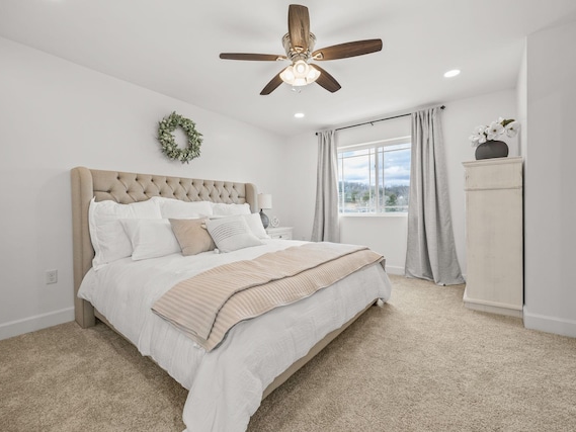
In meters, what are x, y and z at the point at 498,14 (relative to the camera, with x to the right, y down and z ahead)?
(1.57, -1.51, 2.02)

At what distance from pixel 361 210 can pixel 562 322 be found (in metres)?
2.74

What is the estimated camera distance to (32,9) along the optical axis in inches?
72.5

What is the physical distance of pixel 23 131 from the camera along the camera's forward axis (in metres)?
2.23

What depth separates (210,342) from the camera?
1.17 metres

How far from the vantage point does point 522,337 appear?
6.99ft

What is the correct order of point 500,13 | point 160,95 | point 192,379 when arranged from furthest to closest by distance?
point 160,95 → point 500,13 → point 192,379

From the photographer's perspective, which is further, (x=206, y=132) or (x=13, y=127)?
(x=206, y=132)

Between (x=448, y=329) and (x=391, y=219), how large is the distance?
2.16 metres

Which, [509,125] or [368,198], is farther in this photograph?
[368,198]

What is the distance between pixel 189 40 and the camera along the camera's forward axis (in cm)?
221

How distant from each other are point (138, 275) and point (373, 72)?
2.88 meters

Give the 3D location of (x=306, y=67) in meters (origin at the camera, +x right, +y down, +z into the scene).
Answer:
(0.13, -1.10, 1.97)

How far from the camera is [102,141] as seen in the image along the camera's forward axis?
106 inches

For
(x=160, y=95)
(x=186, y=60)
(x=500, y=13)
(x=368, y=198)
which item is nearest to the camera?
(x=500, y=13)

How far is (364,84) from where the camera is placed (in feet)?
10.1

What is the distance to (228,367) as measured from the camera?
3.72ft

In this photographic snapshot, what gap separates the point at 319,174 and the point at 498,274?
2.89m

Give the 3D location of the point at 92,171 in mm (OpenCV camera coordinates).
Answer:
(-1880, -427, 2527)

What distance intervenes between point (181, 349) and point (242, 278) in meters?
0.45

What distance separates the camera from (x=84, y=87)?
257 centimetres

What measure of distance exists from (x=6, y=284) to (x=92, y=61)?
2.11 metres

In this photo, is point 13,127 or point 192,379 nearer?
point 192,379
